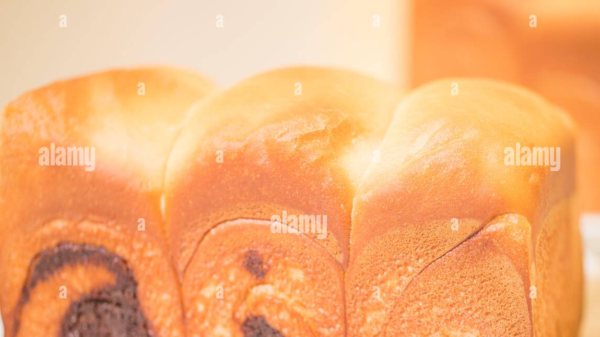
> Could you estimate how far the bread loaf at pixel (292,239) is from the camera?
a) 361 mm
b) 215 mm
a
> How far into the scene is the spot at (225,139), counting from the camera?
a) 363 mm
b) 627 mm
a
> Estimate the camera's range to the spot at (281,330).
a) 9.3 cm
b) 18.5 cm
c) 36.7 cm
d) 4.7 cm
c
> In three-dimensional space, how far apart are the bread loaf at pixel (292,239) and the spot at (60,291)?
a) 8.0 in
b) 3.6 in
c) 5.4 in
b
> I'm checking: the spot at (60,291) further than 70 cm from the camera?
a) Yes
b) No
b
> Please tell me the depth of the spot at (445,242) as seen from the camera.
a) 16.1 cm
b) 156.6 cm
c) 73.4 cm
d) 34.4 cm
d
